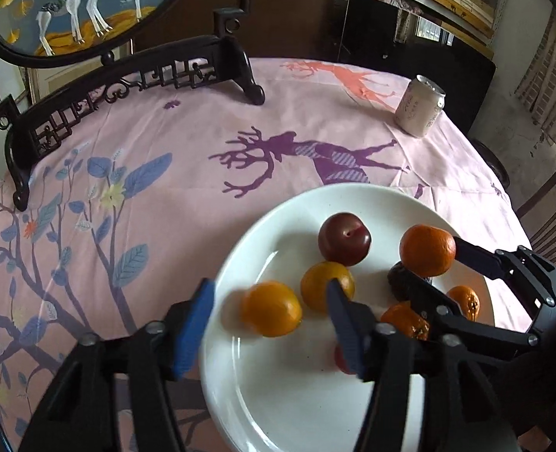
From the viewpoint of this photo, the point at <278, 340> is 0.152 metres away.
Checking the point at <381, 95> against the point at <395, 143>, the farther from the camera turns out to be the point at <381, 95>.
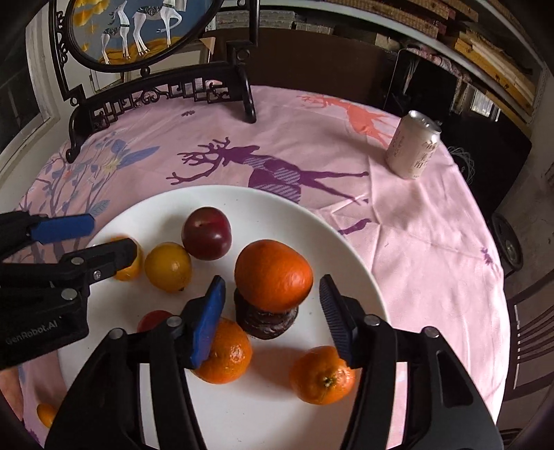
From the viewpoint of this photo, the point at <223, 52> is 0.765 metres away.
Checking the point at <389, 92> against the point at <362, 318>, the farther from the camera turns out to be the point at <389, 92>.
